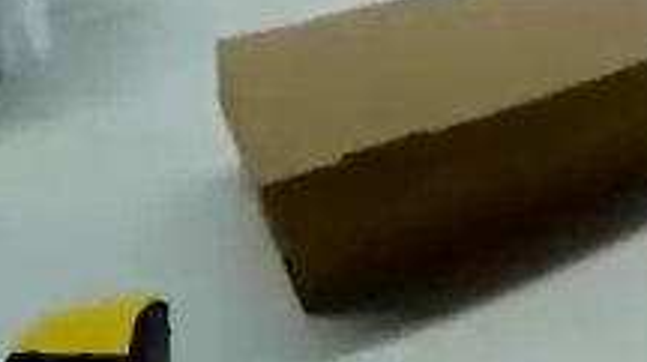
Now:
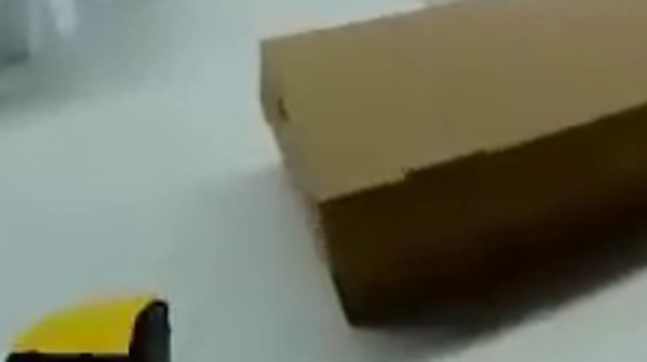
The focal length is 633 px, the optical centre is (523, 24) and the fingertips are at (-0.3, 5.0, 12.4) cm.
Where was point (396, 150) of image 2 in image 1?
[340, 136]
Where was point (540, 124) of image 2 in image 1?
[480, 105]
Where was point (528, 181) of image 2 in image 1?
[474, 162]
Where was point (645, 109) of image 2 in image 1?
[584, 89]
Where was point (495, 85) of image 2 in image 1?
[439, 71]
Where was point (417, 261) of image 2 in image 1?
[372, 244]
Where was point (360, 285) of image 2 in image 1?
[315, 272]
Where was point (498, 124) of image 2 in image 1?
[440, 107]
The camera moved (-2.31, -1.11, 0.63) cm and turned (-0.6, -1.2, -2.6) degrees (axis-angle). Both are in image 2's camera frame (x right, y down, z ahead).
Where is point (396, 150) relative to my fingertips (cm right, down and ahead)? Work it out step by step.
Match in image 1: (340, 136)
Lens distortion: too large to triangulate
Depth by eye ≈ 27.2 cm
Right of the camera ≈ -5.6 cm
Down from the camera ≈ 5.6 cm
From the fingertips = (right, down, depth) − fingertips = (-5.6, 5.6, 27.2) − (-0.3, 5.0, 12.4) = (-5.3, 0.6, 14.8) cm
Between the fingers? no
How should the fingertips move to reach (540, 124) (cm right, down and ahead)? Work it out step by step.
Match in image 1: (480, 105)
Lens distortion: small
Without the rotation = (480, 105) rotated by (0.6, 1.2, 2.6) degrees = (490, 96)
Parallax in x = 490 − 540 = -50 px
Pixels from centre = 490 − 523 = -33 px
Depth = (focal length × move right − pixels from centre × move ahead) ÷ parallax = (633 × (-2.31) − (-33) × 0.63) ÷ (-50) = (-1462.23 − (-20.79)) ÷ (-50) = -1441.44 ÷ (-50) = 28.8 cm
Right of the camera = (x − centre x) × depth ÷ focal length = (540 − 523) × 28.8 ÷ 633 = 0.8 cm
Down from the camera = (y − centre y) × depth ÷ focal length = (124 − 24) × 28.8 ÷ 633 = 4.5 cm
From the fingertips = (right, down, depth) − fingertips = (0.8, 4.5, 28.8) − (-0.3, 5.0, 12.4) = (1.1, -0.5, 16.4) cm
Between the fingers? no
